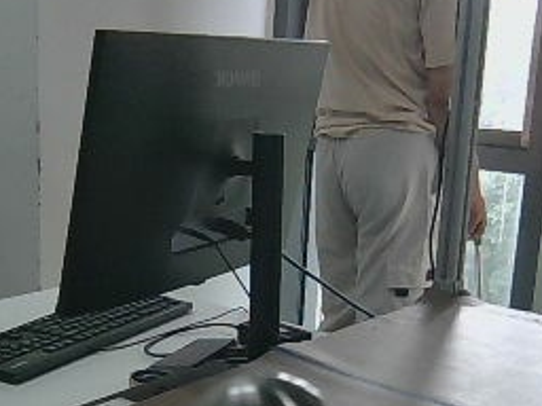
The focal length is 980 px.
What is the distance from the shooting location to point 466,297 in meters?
1.410

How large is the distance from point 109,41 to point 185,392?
1.193 feet

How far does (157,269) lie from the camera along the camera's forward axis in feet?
3.930

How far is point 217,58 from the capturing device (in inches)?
46.61

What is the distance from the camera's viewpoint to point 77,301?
3.557 feet

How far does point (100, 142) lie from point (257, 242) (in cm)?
28.4

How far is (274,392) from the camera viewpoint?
109 mm

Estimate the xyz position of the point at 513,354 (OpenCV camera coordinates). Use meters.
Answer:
(0.282, 0.177, 1.160)

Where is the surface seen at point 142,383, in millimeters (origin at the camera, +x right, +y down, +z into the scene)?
(-143, 202, 1084)

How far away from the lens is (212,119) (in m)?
1.212

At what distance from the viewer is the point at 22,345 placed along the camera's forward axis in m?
1.349

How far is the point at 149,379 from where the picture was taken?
1153 mm

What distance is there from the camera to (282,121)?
4.445 ft

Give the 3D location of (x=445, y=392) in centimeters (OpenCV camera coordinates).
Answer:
(18.1, 19.6, 102.0)
